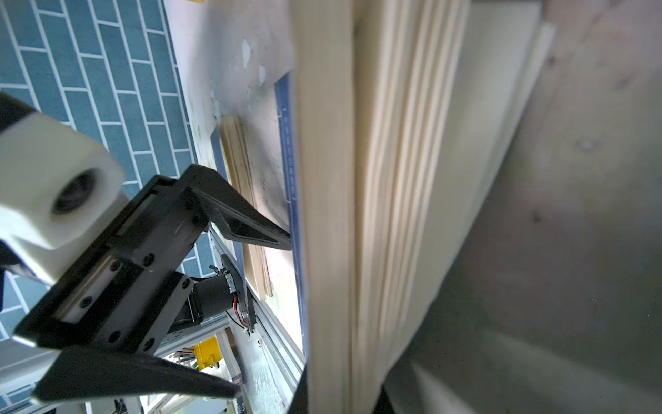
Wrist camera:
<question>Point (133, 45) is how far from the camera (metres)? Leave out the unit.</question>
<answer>0.528</answer>
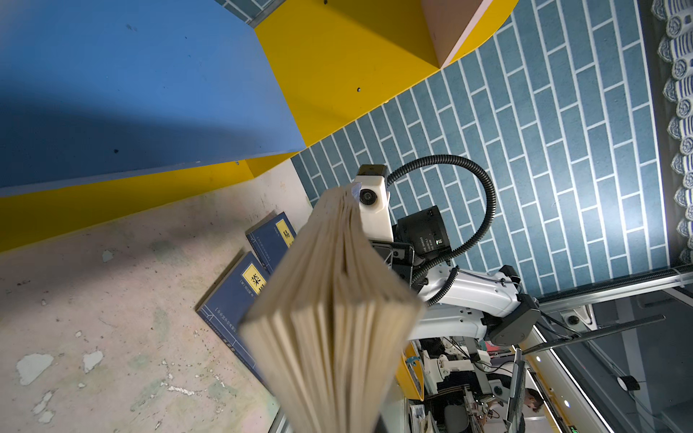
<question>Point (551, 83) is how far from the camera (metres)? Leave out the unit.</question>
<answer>0.573</answer>
